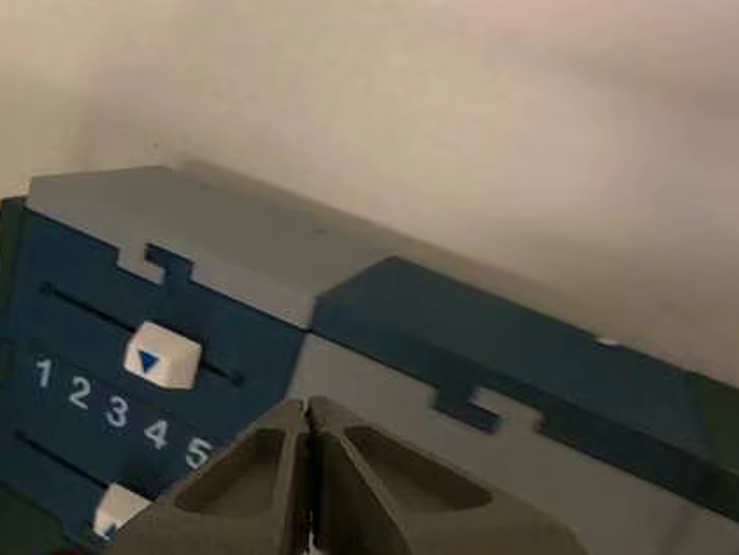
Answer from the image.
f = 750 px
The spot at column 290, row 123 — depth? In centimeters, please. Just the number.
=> 28.3
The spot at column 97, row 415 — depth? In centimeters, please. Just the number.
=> 22.6
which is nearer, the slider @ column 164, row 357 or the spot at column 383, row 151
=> slider @ column 164, row 357
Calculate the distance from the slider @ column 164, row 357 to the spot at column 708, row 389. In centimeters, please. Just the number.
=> 15.5
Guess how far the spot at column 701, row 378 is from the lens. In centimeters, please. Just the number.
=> 23.7
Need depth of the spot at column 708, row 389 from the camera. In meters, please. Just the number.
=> 0.228
